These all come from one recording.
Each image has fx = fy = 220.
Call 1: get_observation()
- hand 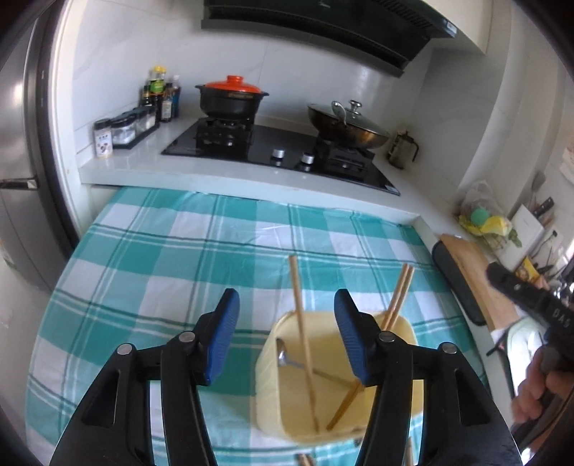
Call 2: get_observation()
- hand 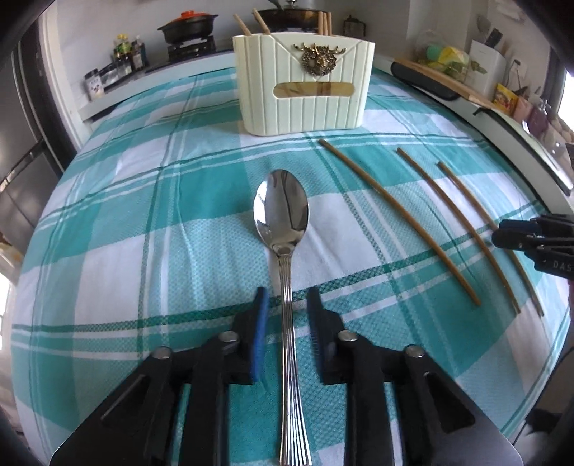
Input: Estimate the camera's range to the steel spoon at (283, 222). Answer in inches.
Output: 6.0 inches.
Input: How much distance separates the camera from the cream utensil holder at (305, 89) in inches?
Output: 8.1 inches.
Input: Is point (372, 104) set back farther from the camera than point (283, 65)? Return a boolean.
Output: True
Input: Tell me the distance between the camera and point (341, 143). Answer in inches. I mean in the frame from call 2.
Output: 9.3 inches.
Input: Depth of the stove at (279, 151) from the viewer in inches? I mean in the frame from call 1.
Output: 23.3 inches.
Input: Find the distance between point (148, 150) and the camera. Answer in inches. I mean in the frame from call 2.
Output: 9.6 inches.
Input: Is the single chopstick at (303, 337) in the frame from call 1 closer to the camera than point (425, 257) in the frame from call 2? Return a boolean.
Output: False
